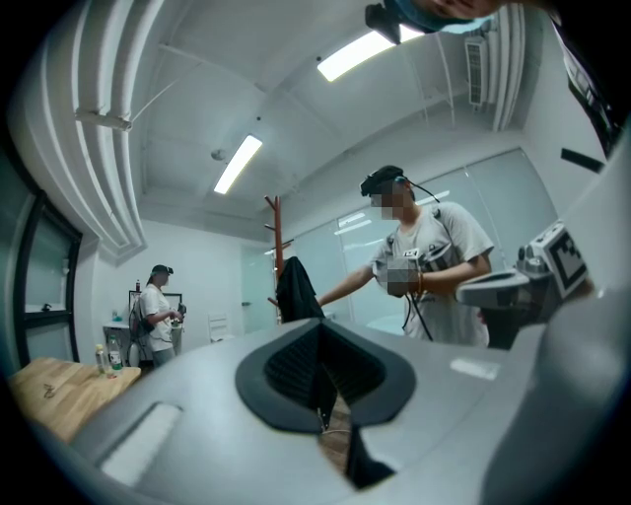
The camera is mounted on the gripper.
**For the spot at pixel x=304, y=159 and the spot at pixel x=238, y=157, whose distance to the camera is larger?**
The spot at pixel x=304, y=159.

**Can you tell me whether the spot at pixel x=288, y=175 or the spot at pixel x=380, y=294 is closer to the camera?**
The spot at pixel x=380, y=294.

**How far away from the viewer does the spot at pixel x=185, y=258 sit? [m] Roughly is fine.**
2.3 metres.

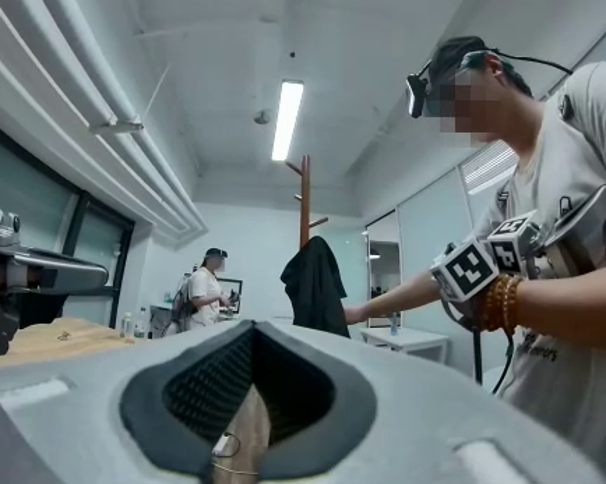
**For the spot at pixel x=433, y=131 and the spot at pixel x=326, y=283, whose distance to the camera is larger?**
The spot at pixel x=433, y=131.

**Can you tell me whether the spot at pixel x=317, y=69 or the spot at pixel x=275, y=317 is closer to the camera?**
The spot at pixel x=317, y=69.

**How far away from the viewer does the spot at pixel x=372, y=62 sit? [m] Roughly is fine.**
1.9 metres.

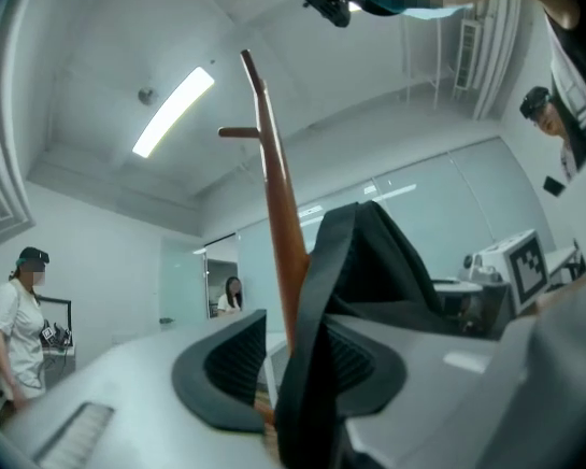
**For the spot at pixel x=260, y=256 and the spot at pixel x=413, y=228, whose distance to the camera is larger?**
The spot at pixel x=260, y=256.

**Can you tell me whether the spot at pixel x=236, y=174 or the spot at pixel x=385, y=126 is closer to the camera?**
The spot at pixel x=385, y=126.

**How far away from the viewer does the spot at pixel x=163, y=263 sit? [m] Roughly is fine.**
2.2 metres.

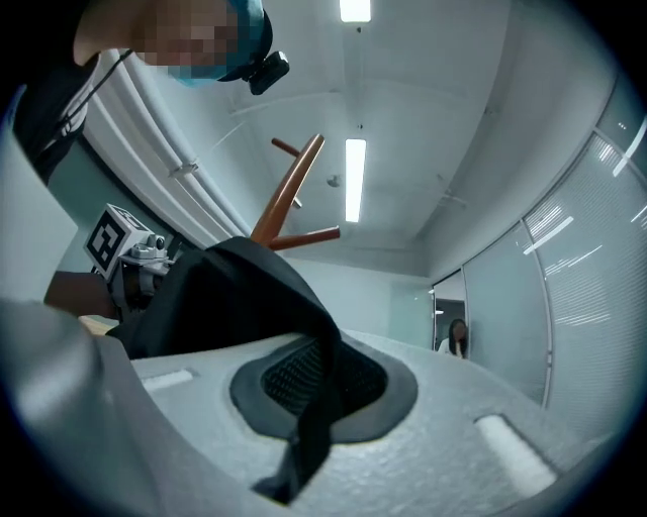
**For the spot at pixel x=417, y=254 and the spot at pixel x=188, y=184, whose distance to the camera is larger?**
The spot at pixel x=417, y=254.

**Can you tell me whether the spot at pixel x=445, y=231 or the spot at pixel x=444, y=188 is closer to the camera?**
The spot at pixel x=444, y=188.

**How far away from the viewer does the spot at pixel x=247, y=194 sit? [m] Roughly is fine.**
2.1 metres.

